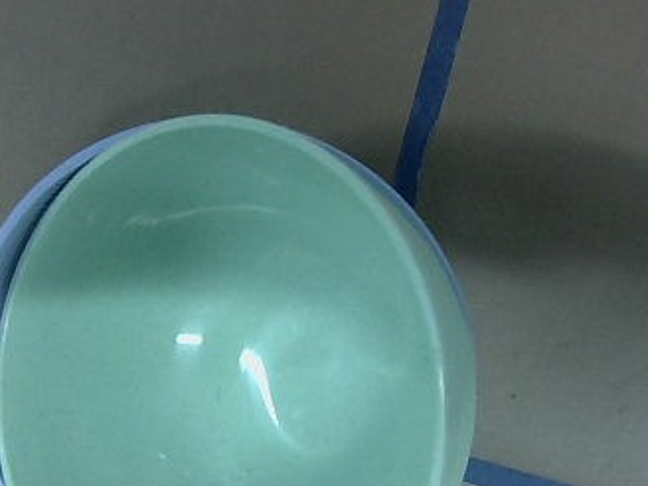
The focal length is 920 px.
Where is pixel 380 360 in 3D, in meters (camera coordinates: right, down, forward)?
(0.020, 0.041, 0.320)

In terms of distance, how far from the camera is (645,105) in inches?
12.55

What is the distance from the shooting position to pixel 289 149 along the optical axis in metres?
0.26

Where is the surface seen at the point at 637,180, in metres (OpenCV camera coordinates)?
(0.111, -0.022, 0.321)

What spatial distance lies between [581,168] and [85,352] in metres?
0.18

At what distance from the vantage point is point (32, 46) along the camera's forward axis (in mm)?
337

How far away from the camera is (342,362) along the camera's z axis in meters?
0.33

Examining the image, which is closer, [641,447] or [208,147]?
[208,147]

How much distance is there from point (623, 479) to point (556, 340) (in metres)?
0.06

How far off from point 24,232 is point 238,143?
0.07 m

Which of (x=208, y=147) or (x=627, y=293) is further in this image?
(x=627, y=293)

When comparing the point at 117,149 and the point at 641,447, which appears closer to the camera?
the point at 117,149

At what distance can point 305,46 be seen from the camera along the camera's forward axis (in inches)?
12.92

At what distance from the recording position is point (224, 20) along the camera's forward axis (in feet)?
1.08

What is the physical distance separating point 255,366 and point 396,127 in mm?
99

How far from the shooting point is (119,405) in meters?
0.32

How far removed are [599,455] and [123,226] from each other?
0.617 feet

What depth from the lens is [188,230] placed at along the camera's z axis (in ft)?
1.03

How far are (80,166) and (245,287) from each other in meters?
0.08

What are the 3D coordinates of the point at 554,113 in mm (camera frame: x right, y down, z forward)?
(81, -46, 322)

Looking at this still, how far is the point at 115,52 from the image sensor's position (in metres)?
0.33
